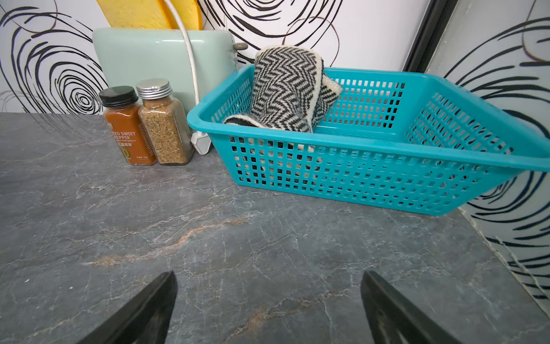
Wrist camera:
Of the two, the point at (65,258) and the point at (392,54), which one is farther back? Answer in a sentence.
From the camera's viewpoint, the farther of the point at (65,258) and the point at (392,54) is the point at (392,54).
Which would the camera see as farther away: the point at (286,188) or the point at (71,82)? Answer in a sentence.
Between the point at (286,188) and the point at (71,82), the one lying at greater depth is the point at (71,82).
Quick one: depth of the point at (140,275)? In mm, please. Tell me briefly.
The camera depth at the point at (140,275) is 188 mm.
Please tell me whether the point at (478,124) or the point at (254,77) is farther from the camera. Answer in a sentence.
Depth comparison of the point at (478,124) and the point at (254,77): the farther is the point at (254,77).
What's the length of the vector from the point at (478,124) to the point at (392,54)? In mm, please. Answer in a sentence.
In the real scene, the point at (478,124) and the point at (392,54) are separated by 259 mm, point to point.
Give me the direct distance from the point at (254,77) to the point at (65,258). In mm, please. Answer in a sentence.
The segment joining the point at (254,77) and the point at (65,258) has a length of 340 mm.
